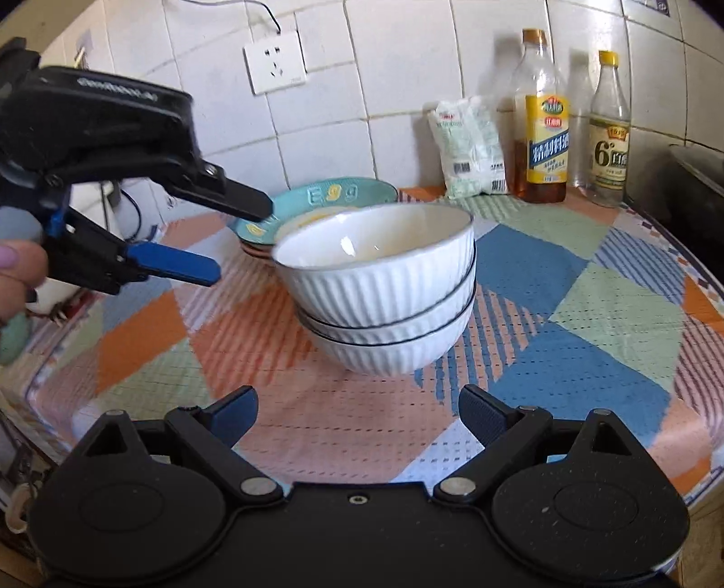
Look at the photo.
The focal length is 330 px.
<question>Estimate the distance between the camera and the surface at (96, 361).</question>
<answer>about 31.4 cm</answer>
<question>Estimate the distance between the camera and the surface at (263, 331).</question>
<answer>about 30.2 cm</answer>
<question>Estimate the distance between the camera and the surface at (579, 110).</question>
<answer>about 37.7 cm</answer>
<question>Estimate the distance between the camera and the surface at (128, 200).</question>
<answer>about 58.3 cm</answer>
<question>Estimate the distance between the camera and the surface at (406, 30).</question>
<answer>about 35.6 cm</answer>
